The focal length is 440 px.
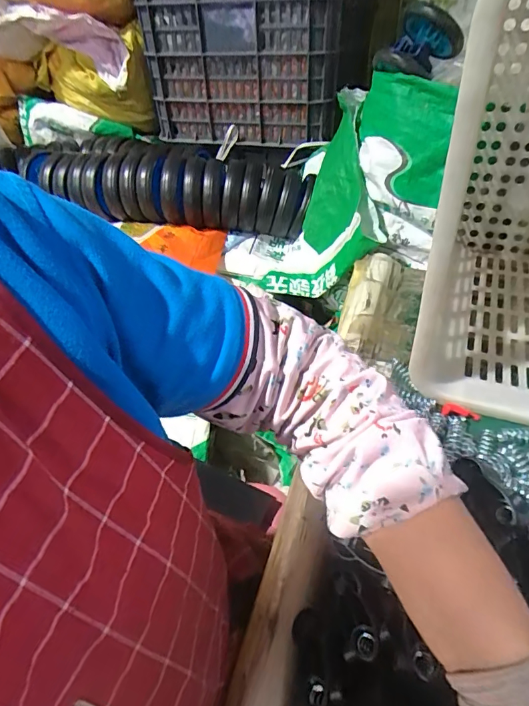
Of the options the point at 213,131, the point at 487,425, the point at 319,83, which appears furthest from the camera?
the point at 213,131

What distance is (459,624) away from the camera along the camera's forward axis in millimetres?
227

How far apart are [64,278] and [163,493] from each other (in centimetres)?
14.6

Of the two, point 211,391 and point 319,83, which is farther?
point 319,83

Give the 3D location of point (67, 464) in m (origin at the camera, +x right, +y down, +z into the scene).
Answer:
(-0.097, 0.055, 0.224)

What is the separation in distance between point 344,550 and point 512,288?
0.47 metres

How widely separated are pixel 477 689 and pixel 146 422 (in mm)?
214

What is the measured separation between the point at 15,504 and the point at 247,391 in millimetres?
148

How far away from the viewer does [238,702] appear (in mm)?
334

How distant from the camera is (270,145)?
3.089 feet

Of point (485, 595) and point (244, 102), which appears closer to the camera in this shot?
point (485, 595)

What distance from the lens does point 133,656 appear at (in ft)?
0.83

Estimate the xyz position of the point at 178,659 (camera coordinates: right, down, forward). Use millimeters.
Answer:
(-52, 184, 281)

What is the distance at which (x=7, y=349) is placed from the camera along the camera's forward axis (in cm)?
20.3

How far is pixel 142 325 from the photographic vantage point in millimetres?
253

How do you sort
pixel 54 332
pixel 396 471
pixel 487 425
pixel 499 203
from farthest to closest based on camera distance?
pixel 499 203 > pixel 487 425 > pixel 396 471 > pixel 54 332

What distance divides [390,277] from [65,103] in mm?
929

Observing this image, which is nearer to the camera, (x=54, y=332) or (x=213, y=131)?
(x=54, y=332)

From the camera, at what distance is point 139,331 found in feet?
0.82

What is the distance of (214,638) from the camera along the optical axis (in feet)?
1.08

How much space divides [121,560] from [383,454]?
161 mm

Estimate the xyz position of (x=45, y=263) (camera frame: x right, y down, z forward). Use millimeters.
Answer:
(-106, -44, 215)

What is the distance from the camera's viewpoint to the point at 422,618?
0.833 ft
